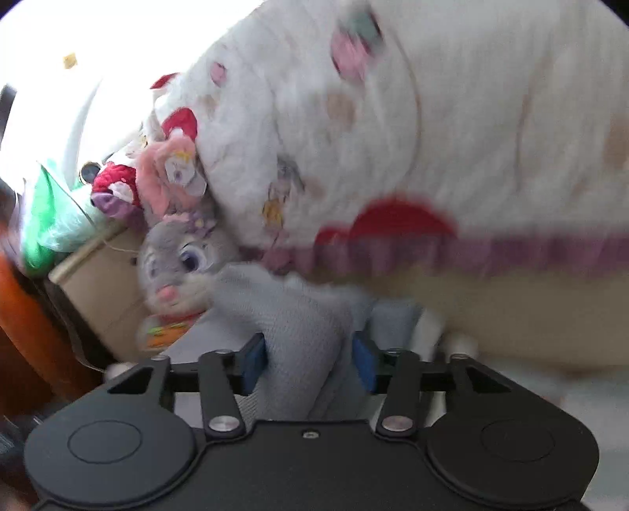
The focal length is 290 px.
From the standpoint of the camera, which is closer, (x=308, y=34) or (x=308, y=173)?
(x=308, y=34)

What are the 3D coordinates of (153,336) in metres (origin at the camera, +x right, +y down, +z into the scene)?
(-0.287, 0.115, 0.486)

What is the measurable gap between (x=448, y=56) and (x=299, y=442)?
28.6 centimetres

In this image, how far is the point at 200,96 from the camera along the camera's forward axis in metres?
0.42

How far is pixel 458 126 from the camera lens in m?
0.21

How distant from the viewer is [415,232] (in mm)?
305

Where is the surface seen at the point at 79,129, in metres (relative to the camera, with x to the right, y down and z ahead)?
(-0.633, -0.406, 0.549)

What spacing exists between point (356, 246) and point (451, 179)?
15.4 cm

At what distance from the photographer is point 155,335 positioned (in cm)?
48.6

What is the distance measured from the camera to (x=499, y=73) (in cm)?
15.9

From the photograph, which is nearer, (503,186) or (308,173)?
(503,186)

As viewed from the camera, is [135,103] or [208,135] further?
[135,103]

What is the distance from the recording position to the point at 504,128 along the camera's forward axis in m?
0.18

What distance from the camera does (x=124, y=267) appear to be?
1.890ft

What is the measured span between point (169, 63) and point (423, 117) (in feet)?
2.34

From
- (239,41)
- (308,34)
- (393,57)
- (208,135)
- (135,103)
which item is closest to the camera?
(393,57)

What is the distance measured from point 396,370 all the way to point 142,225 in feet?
2.14

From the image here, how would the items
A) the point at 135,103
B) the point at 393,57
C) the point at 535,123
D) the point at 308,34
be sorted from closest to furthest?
the point at 535,123 < the point at 393,57 < the point at 308,34 < the point at 135,103

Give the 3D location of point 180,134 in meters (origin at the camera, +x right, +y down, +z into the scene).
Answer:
(-0.246, -0.274, 0.483)

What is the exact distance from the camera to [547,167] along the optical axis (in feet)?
0.57

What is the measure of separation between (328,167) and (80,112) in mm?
783

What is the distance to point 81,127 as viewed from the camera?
1.815ft

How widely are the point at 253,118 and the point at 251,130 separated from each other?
19 millimetres
